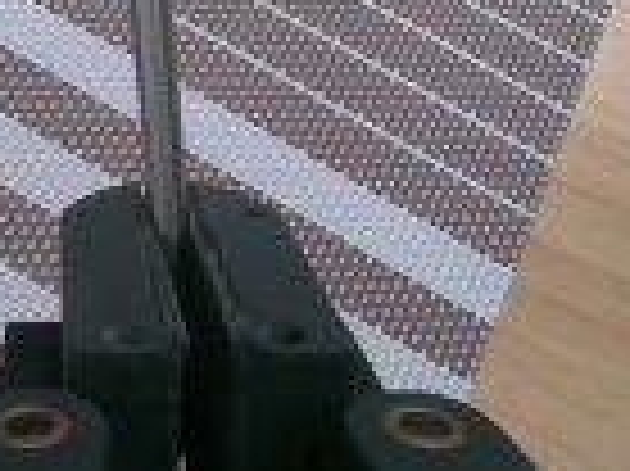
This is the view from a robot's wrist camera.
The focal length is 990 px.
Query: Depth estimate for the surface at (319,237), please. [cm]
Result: 17
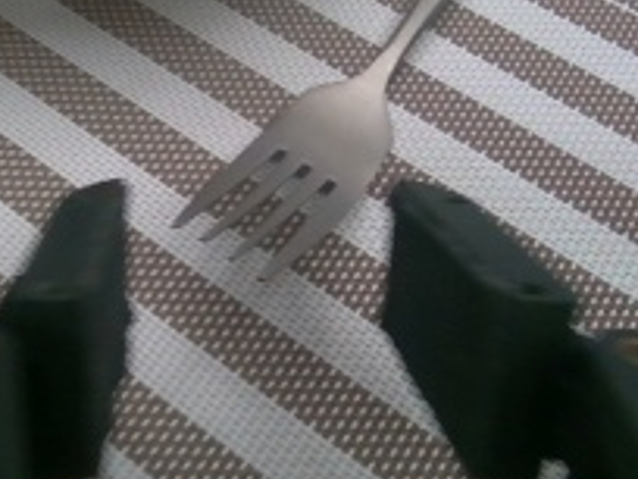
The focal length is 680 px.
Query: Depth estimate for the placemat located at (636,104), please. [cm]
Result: 16
